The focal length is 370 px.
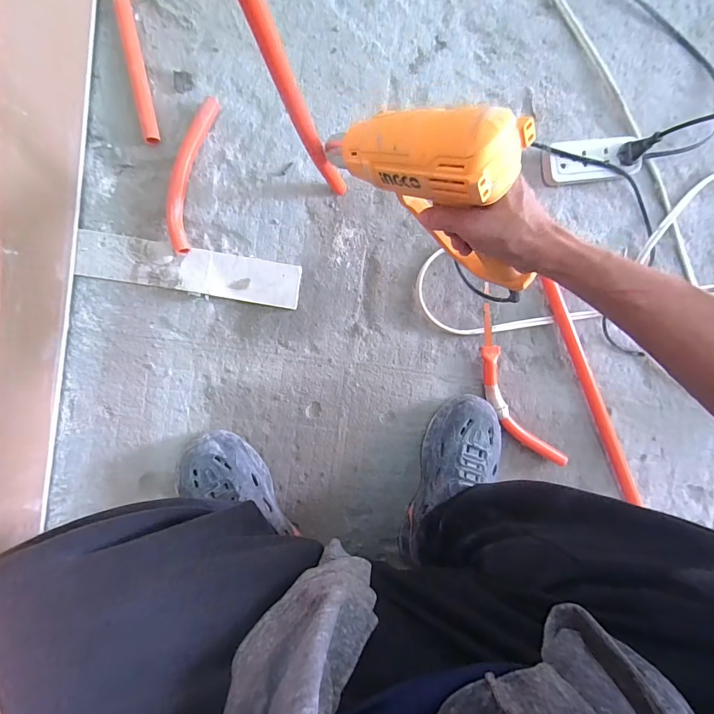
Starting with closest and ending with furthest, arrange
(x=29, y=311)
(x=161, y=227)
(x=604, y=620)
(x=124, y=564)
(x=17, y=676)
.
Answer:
(x=17, y=676) → (x=124, y=564) → (x=604, y=620) → (x=29, y=311) → (x=161, y=227)

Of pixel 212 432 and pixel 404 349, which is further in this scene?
pixel 404 349

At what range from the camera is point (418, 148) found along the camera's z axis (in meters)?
0.319

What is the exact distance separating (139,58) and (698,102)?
2.952 ft

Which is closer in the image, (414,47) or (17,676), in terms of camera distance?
(17,676)

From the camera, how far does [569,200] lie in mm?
621

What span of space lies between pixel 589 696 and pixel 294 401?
44.7cm

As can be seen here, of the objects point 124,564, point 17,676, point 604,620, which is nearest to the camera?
point 17,676

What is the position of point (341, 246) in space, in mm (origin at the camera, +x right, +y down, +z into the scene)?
(-23, -166, 560)

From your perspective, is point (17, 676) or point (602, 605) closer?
point (17, 676)

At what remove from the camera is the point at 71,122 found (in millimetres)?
471

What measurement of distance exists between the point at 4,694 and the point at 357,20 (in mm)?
753

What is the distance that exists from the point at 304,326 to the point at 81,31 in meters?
0.465

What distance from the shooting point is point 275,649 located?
0.195 meters

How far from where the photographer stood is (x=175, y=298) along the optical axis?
0.530 meters

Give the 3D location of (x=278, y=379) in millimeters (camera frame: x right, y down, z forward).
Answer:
(-117, 33, 559)

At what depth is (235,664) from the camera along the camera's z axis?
0.618 feet

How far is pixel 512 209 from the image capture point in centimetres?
33.0

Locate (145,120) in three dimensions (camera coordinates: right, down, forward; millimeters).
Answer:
(-283, -317, 501)

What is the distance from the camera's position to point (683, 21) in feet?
2.088

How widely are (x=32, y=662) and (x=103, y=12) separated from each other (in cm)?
71.5

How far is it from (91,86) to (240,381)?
1.445 ft

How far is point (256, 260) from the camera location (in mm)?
535
